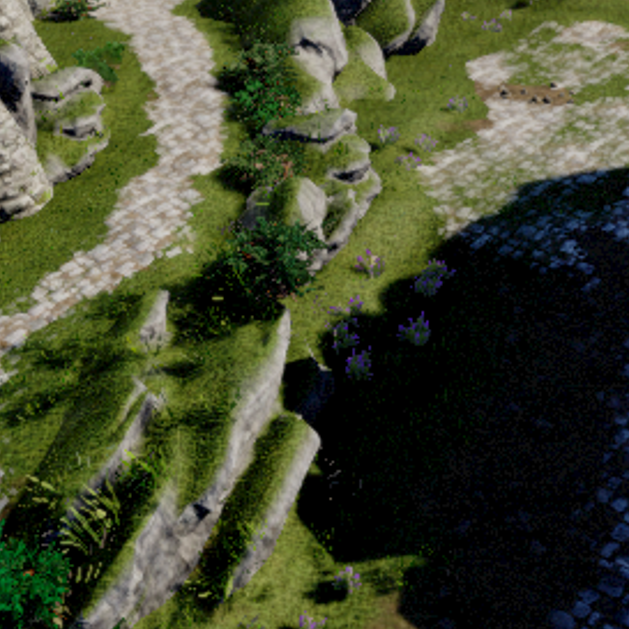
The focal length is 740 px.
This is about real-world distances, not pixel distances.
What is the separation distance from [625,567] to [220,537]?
20.4ft

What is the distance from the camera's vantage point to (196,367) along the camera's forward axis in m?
12.7

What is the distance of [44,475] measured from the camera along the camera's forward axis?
10.9 m

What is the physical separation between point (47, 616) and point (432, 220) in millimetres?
13582

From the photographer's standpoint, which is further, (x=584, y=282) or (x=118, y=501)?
(x=584, y=282)

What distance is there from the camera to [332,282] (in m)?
17.0

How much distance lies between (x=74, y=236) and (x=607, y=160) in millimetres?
14015

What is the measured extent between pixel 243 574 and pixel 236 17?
779 inches

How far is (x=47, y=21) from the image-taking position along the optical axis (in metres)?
26.6

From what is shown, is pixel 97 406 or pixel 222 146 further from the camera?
pixel 222 146

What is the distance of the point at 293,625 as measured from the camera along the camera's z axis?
1131 cm

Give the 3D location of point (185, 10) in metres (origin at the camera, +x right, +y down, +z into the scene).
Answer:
(-4.92, -11.19, 27.21)

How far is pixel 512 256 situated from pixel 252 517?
9796mm

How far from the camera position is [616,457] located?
44.4ft

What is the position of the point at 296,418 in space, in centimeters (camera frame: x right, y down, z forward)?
(-40, 183, 1297)

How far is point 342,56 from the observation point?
23382mm

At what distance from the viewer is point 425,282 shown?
1736cm

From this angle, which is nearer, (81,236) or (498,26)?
(81,236)

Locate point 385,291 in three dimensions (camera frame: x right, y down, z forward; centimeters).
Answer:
(151, -50, 1730)

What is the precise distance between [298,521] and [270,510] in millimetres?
1246

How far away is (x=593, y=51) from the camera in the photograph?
26676mm

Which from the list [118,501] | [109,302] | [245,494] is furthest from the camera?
[109,302]

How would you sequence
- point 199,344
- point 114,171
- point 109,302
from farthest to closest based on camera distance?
point 114,171 → point 109,302 → point 199,344
